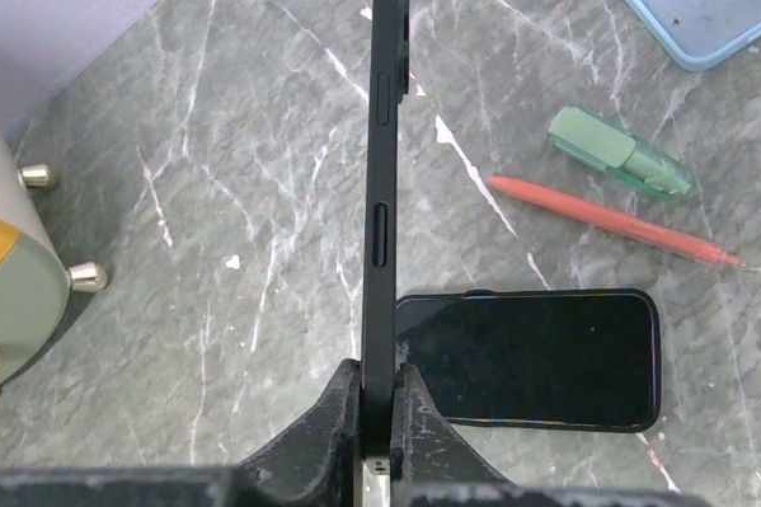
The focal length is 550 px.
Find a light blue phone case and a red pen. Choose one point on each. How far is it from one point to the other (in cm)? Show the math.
Light blue phone case: pixel (704, 29), depth ≈ 30.5 cm
Red pen: pixel (573, 207), depth ≈ 31.0 cm
Gap in the image plane ≈ 12.4 cm
Depth gap = 31.0 - 30.5 = 0.5 cm
Distance = sqrt(gap in the image plane^2 + depth gap^2) = sqrt(12.4^2 + 0.5^2) = 12.4 cm
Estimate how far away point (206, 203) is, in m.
0.425
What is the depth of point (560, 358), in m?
0.297
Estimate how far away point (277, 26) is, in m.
0.428
